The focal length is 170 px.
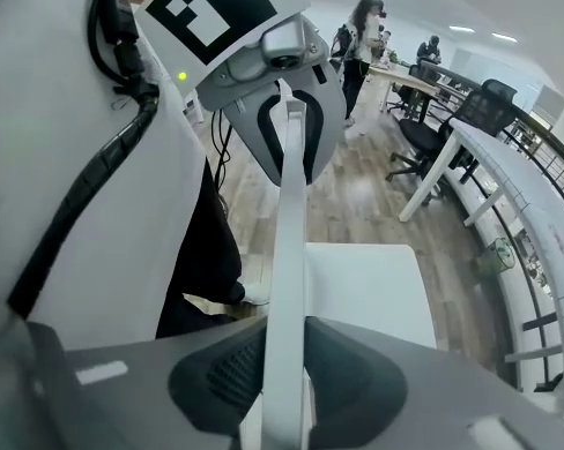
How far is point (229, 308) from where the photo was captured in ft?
2.920

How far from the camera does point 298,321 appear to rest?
8.7 centimetres

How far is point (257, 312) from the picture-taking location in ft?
2.851

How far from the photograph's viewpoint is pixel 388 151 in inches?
66.21

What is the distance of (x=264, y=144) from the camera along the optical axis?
0.532 feet

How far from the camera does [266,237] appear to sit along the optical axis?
1116 millimetres

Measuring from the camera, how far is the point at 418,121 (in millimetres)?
1201

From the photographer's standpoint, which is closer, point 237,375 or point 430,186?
point 237,375

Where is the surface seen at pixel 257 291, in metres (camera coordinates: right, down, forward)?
(-0.136, 0.354, 0.891)

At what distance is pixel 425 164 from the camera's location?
1214mm

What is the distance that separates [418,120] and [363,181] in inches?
32.36

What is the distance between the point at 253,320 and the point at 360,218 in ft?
3.976

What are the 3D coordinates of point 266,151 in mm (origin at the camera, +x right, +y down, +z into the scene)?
(-16, -73, 167)

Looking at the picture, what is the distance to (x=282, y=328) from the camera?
3.34 inches

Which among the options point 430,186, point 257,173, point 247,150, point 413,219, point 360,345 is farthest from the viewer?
point 247,150

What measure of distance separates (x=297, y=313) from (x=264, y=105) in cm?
16.5

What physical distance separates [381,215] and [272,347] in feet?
4.357

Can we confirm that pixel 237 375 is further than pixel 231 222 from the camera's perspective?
No

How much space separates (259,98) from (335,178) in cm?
140.0

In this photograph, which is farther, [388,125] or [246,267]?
[388,125]

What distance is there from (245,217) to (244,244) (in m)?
0.214

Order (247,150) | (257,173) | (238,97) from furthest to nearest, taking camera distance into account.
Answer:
(247,150) → (257,173) → (238,97)

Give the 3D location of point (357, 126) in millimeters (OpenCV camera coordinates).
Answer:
(991, -1335, 2049)
